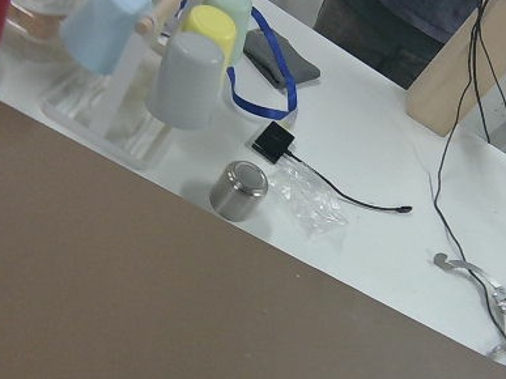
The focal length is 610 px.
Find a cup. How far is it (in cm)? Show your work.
Pixel: (186, 86)
Endpoints: (172, 126), (205, 37)
Size in the image = √((205 − 172)² + (126 − 37)²) = 95 px
Physical size ≈ 10.3 cm
Distance from the camera = focal length × physical size ÷ size in the image = 610 × 10.3 ÷ 95 = 66.1 cm
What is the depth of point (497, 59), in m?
1.083
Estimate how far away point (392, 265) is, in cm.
84.9
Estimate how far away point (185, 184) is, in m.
0.736
